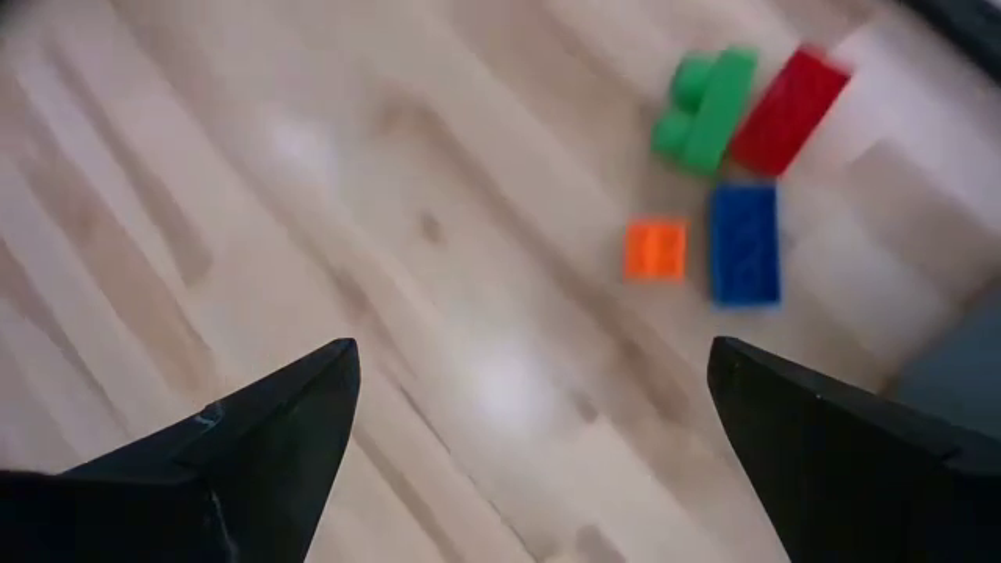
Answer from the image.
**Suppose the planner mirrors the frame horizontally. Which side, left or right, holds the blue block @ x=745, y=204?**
Left

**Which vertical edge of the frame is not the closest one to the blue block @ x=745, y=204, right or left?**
Left

